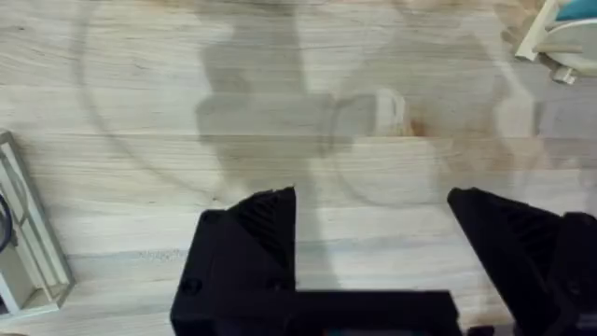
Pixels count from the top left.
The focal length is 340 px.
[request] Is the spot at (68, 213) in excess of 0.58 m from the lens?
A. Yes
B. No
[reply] B.
